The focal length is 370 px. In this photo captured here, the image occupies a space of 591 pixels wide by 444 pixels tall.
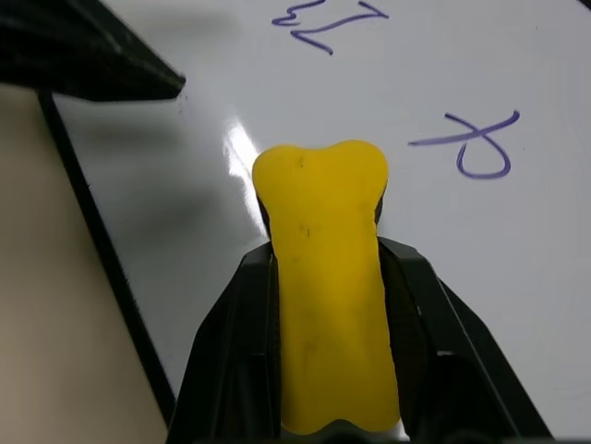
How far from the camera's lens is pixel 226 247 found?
11.1 centimetres

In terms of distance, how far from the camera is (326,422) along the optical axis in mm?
76

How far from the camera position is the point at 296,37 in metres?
0.141

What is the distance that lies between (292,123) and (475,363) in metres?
0.094

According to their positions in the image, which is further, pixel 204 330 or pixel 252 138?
pixel 252 138

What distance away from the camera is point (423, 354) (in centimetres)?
6.4

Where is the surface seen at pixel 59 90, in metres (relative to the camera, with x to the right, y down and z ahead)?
(-0.052, -0.030, 0.081)

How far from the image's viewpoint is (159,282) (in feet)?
0.348

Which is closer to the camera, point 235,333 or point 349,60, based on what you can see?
point 235,333

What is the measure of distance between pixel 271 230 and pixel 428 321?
0.042 meters

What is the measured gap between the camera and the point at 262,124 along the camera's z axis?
0.417ft

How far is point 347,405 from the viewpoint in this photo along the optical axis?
3.01 inches

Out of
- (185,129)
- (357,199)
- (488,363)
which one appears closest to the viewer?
(488,363)

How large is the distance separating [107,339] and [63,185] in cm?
5.2

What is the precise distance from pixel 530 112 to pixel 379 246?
3.48 inches

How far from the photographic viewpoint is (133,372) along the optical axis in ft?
0.314

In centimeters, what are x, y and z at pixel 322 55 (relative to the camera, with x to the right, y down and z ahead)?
(1.2, -6.3, 13.8)

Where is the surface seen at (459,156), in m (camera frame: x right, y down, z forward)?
(0.058, -0.023, 0.125)

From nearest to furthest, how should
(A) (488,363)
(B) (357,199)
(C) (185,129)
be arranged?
1. (A) (488,363)
2. (B) (357,199)
3. (C) (185,129)

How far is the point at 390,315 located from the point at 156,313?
0.064m

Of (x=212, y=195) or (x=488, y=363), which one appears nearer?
(x=488, y=363)

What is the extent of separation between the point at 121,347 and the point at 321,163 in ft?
0.241

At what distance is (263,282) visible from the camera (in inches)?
3.03
